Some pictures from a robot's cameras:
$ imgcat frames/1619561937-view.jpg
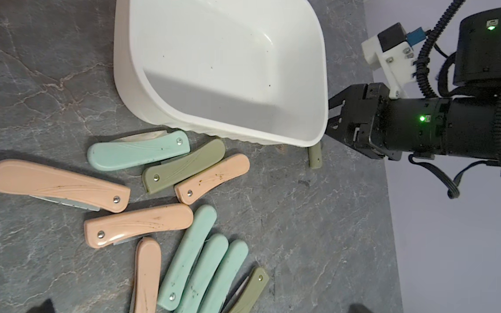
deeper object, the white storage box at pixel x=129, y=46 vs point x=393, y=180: point x=393, y=180
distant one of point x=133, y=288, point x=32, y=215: point x=133, y=288
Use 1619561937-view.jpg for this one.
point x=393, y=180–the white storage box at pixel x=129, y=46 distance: 23.1 inches
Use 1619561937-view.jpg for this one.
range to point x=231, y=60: 13.8 inches
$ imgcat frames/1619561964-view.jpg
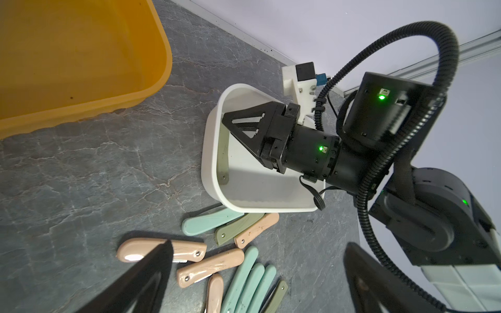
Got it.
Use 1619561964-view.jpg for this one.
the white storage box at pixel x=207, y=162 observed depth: 8.8 inches
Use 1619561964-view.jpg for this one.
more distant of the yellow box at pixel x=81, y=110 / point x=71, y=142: point x=71, y=142
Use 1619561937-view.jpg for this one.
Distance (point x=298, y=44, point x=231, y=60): 3.5 inches
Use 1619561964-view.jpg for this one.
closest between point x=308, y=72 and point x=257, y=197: point x=308, y=72
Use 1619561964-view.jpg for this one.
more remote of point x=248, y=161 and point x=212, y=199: point x=248, y=161
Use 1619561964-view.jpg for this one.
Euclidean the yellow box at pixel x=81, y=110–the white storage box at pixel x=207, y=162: 4.8 inches
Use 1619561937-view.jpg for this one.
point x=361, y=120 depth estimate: 13.1 inches
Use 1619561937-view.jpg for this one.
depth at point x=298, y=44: 15.1 inches
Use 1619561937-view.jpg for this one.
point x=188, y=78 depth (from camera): 11.9 inches
